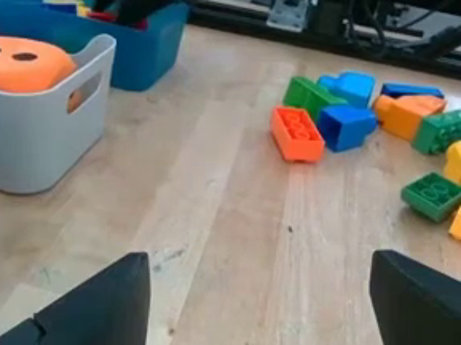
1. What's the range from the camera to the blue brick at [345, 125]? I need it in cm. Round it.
47
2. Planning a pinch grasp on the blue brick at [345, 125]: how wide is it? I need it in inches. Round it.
2
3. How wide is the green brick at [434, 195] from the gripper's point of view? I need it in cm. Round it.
4
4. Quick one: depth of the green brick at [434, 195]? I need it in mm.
410
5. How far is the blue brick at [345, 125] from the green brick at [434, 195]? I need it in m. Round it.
0.10
